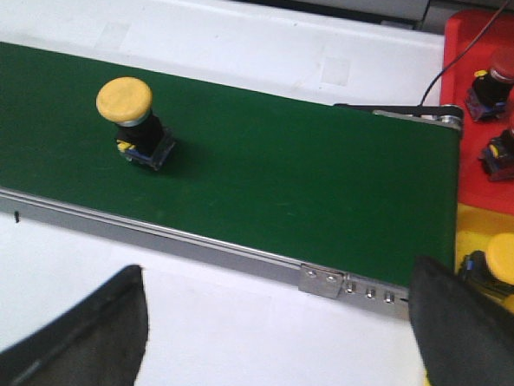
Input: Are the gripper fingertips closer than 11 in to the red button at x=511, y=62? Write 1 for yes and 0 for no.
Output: 0
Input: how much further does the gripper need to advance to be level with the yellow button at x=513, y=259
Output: It's 17.0 cm.
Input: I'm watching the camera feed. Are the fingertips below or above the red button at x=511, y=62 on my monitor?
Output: The fingertips appear below the red button at x=511, y=62 in the image.
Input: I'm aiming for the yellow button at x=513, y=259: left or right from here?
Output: Right, judging by the image.
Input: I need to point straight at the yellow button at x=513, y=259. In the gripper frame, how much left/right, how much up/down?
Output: Go 16.6 cm to the right and 9.3 cm down.
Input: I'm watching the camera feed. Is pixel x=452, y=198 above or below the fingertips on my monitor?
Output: In the photo, pixel x=452, y=198 is above the fingertips.
